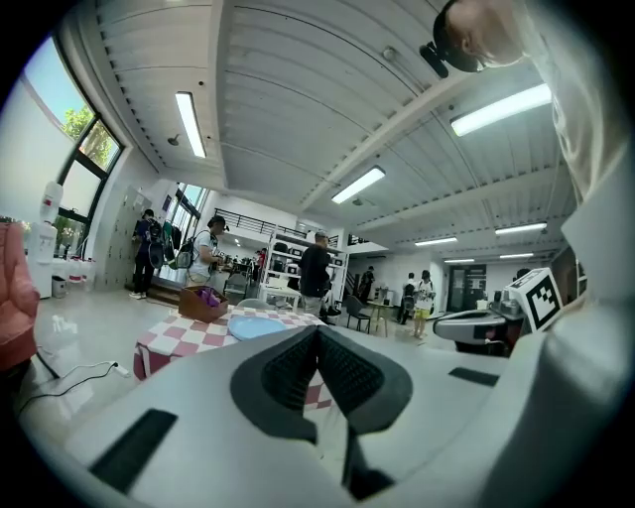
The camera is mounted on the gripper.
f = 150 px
Estimate how far from the lens point [391, 132] is. Around 1.34 meters.
Report the point-to-point distance between point [189, 277] and the plate at pixel [257, 324]. I'd say 1.46 meters.
Nearer to camera: the plate at pixel [257, 324], or point [397, 239]? The plate at pixel [257, 324] sits closer.
How far is it from point [360, 262] over to point [391, 132]? 5.24 meters
What's the z-distance of point [360, 262] from the camera? The depth is 6.17 meters.
In this picture, how far from the camera is point [341, 284]? The camera is 4.18 meters from point [341, 284].
Give the depth of point [453, 246] relative to the camera. About 4.48 meters from the camera.
